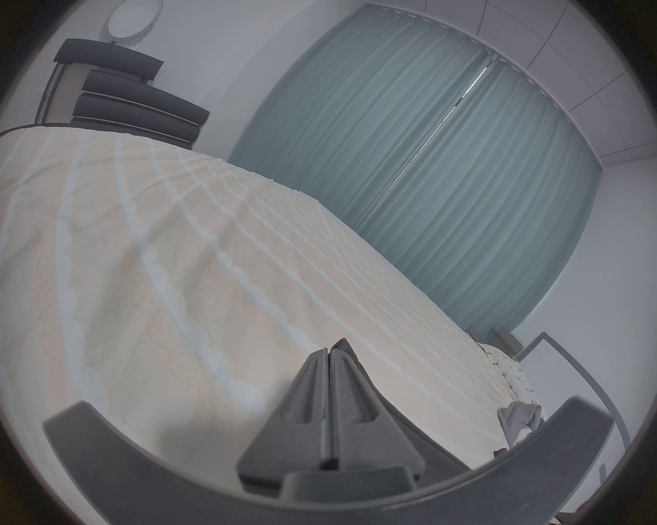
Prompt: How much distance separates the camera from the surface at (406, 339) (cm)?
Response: Looks like 32.3 centimeters.

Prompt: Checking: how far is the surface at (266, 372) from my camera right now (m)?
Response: Looks like 0.119 meters.

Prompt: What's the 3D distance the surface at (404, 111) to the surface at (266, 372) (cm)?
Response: Best guess: 176.0 centimeters.

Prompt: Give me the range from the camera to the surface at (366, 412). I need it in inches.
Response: 2.0 inches.

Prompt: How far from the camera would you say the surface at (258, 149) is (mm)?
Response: About 1564 millimeters.

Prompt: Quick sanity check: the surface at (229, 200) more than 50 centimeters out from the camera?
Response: No

